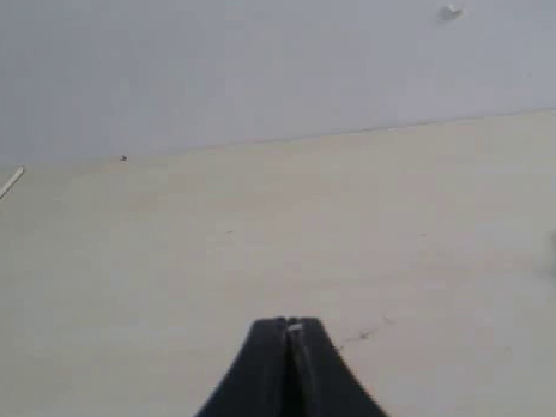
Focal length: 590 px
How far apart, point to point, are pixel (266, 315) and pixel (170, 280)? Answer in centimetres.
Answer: Somewhere around 9.8 centimetres.
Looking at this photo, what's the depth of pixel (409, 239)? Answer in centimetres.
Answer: Pixel (409, 239) sits about 49.4 centimetres away.
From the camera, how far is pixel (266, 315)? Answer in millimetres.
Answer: Roughly 435 millimetres.
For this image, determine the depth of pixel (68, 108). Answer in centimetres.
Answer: Approximately 69.2 centimetres.
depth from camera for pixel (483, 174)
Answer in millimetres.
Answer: Depth: 572 millimetres.
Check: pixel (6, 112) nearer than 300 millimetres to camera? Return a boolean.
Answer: false
